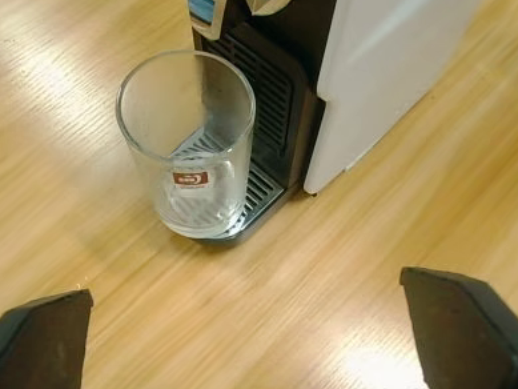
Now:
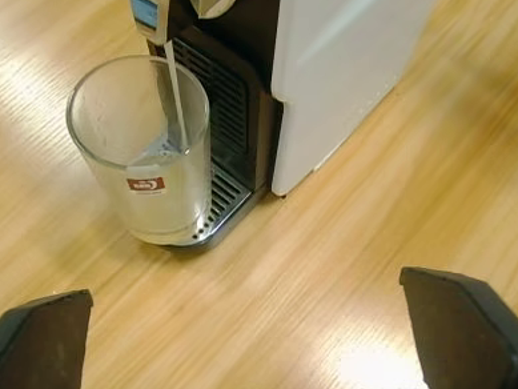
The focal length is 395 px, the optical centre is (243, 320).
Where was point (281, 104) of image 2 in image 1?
[324, 103]
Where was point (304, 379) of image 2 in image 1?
[327, 376]
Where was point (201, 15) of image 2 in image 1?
[254, 11]
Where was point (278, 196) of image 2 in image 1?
[310, 194]
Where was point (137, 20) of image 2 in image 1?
[193, 15]
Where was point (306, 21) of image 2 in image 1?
[359, 23]
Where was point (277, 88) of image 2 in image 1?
[323, 87]
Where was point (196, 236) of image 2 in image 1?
[228, 231]
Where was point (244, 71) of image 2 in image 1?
[291, 69]
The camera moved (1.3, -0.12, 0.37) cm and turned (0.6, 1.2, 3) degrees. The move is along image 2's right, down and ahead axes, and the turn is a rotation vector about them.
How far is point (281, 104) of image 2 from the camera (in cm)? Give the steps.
Match in image 1: (324, 103)
Lens distortion: small
Without the rotation = (324, 103) rotated by (-0.6, -1.2, -3) degrees = (304, 105)
Shift in x = 304 - 281 = 23 px
Pixels from centre = 304 - 243 = 61 px
Depth = (focal length · move right - pixels from centre · move ahead) / shift = (395 · 1.3 - 61 · 0.37) / 23 = (513.5 - 22.57) / 23 = 490.93 / 23 = 21.3 cm
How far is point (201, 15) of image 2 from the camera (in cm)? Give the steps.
Match in image 1: (254, 11)
Lens distortion: small
Without the rotation = (254, 11) rotated by (-0.6, -1.2, -3) degrees = (230, 18)
Shift in x = 230 - 201 = 29 px
Pixels from centre = 230 - 243 = -13 px
Depth = (focal length · move right - pixels from centre · move ahead) / shift = (395 · 1.3 - (-13) · 0.37) / 29 = (513.5 - (-4.81)) / 29 = 518.31 / 29 = 17.9 cm
